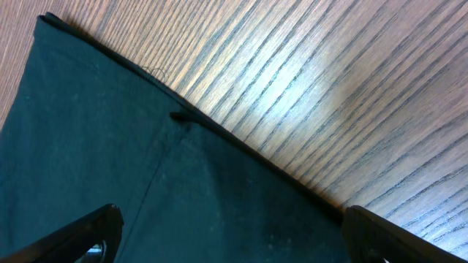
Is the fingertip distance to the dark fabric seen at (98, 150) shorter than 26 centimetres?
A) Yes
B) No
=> A)
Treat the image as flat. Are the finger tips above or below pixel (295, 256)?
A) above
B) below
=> A)
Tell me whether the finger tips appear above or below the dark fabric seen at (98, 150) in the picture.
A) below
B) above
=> A)
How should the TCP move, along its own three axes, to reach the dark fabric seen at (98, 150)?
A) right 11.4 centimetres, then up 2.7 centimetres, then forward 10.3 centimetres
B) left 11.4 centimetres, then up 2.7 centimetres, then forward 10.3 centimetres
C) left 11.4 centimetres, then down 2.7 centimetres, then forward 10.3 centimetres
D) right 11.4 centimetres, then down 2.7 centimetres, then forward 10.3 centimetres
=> C)
